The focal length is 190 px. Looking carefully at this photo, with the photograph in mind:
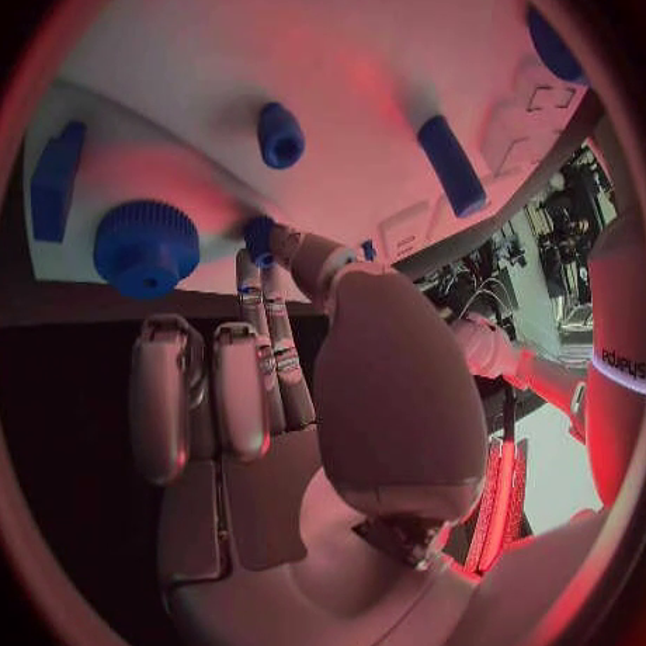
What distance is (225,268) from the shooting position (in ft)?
0.463

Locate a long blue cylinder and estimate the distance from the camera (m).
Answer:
(451, 166), 0.059 m

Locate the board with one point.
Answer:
(239, 54)

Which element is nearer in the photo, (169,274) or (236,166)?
(236,166)

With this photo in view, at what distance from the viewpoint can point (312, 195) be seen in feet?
0.310

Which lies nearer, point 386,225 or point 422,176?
point 422,176

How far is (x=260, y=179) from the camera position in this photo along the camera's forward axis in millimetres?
69

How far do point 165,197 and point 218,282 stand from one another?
0.328 feet

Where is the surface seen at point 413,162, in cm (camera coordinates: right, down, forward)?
(5.3, -7.4, 8.8)

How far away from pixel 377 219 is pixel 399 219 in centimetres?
2.6

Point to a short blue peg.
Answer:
[280, 135]

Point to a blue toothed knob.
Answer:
(146, 245)

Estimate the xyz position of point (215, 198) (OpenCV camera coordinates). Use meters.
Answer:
(-0.053, -0.049, 0.077)

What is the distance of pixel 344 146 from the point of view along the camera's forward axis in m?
0.069

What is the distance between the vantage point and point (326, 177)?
0.277ft

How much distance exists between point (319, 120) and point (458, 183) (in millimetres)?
59

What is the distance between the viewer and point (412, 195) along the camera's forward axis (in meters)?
0.125

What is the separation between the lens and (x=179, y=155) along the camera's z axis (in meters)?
0.049

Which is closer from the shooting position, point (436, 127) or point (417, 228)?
point (436, 127)

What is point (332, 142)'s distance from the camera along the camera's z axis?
6.5 cm

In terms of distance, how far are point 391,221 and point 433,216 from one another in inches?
2.33
